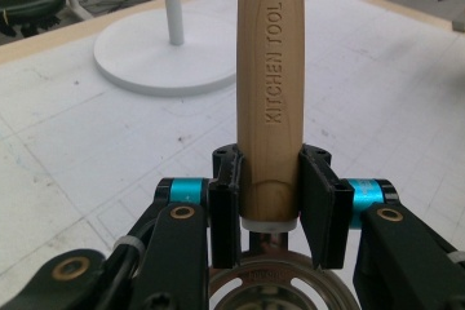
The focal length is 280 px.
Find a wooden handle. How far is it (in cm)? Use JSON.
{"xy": [270, 18], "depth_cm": 9.2}
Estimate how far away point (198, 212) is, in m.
0.071
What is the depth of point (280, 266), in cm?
8.5
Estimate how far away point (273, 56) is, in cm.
9.3
